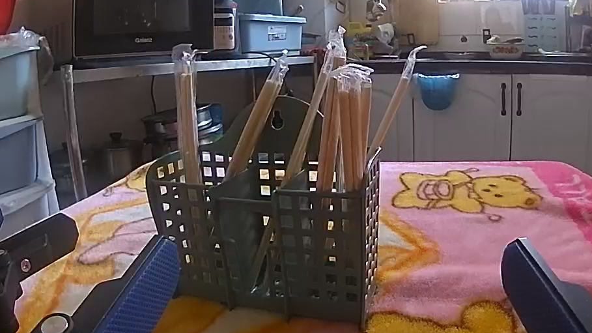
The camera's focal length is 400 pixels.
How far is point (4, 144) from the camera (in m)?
0.631
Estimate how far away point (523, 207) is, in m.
0.465
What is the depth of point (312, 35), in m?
1.872
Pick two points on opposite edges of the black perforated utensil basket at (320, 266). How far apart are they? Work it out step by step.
Actual span: about 16.1 cm
Edge pixels: (252, 307), (273, 112)
Span in pixels = sqrt((273 - 252)^2 + (307 - 112)^2) = 196 px
